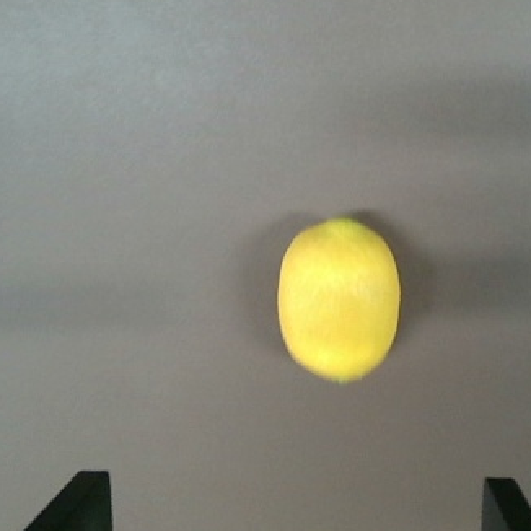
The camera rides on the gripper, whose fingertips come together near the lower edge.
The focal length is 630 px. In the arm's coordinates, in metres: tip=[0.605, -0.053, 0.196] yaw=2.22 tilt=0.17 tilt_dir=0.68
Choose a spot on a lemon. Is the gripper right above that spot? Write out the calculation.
Lemon: pixel (337, 282)
Going straight down, the gripper lands at: (313, 324)
Offset right in the image ≈ 0.012 m
Offset up in the image ≈ 0.021 m
Image right, in the arm's axes = (cos(yaw), sin(yaw)) = (cos(2.22), sin(2.22)) = (-0.605, 0.797)
Image up, in the arm's axes = (-sin(yaw), cos(yaw)) = (-0.797, -0.605)
Move = offset right × image right + offset up × image up = 0.012 × (-0.605, 0.797) + 0.021 × (-0.797, -0.605) = (-0.024, -0.003) m
Target = tip + move = (0.605, -0.053) + (-0.024, -0.003) = (0.581, -0.056) m
Distance to move = √((-0.024)² + (-0.003)²) = 0.024 m
Lined up (within 0.02 m)? 0.024 ≥ 0.02, so no
